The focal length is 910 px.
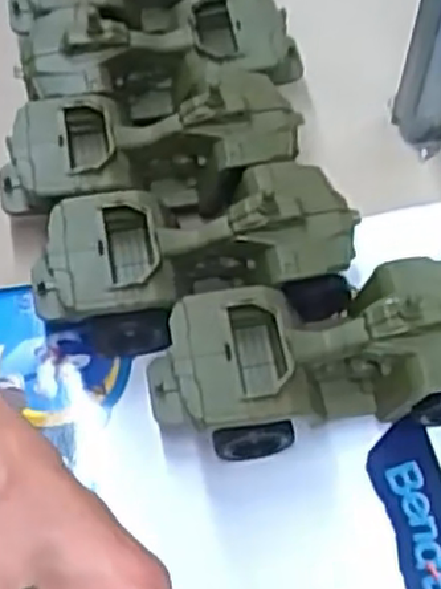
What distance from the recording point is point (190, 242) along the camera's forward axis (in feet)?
1.730

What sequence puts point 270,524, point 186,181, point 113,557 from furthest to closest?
point 186,181, point 270,524, point 113,557

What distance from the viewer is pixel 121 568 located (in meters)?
0.253

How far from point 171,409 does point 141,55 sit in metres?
0.243

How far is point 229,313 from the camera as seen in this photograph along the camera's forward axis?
1.646 feet

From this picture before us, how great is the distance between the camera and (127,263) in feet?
1.768

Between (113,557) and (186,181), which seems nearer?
(113,557)

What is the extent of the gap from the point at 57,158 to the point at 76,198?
0.115 feet

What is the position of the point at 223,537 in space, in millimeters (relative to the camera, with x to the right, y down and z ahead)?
(1, 138, 526)

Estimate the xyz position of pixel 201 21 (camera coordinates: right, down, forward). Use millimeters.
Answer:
(-13, -190, 629)

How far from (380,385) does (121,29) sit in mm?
286

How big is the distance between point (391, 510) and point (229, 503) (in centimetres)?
9.1

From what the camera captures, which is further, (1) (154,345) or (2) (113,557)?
(1) (154,345)

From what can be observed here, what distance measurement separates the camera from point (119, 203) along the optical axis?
1.759ft

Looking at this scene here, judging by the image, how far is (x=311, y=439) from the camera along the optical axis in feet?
1.732

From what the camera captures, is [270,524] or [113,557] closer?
[113,557]

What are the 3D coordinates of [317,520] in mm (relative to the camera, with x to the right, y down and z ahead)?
(54, 126, 517)

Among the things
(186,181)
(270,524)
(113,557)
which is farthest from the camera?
(186,181)

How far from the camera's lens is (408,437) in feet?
1.752

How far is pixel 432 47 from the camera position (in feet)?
1.880

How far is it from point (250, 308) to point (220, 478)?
0.106m

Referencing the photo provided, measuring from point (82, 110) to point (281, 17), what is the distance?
152 mm

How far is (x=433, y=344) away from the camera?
487 millimetres
